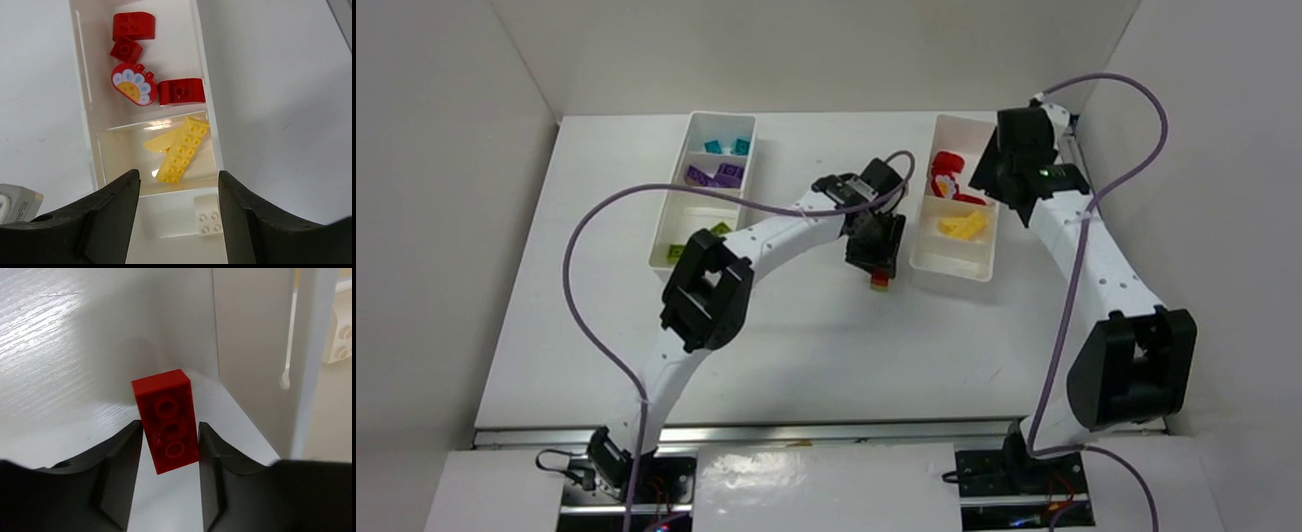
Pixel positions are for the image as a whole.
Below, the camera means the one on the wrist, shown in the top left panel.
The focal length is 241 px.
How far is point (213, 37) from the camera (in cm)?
33.5
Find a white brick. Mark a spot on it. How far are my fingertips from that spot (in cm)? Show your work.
Where the fingertips would meet: at (177, 176), depth ≈ 14.9 cm
White brick: at (208, 215), depth ≈ 31.7 cm
Ahead = object depth - fingertip depth = 31.7 - 14.9 = 16.8 cm
Right of the fingertips ≈ 3.3 cm
Down from the fingertips ≈ 7.4 cm
Distance = sqrt(ahead^2 + right^2 + down^2) = sqrt(16.8^2 + 3.3^2 + 7.4^2) = 18.7 cm
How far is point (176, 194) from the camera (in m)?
0.342
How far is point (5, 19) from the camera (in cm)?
38.3
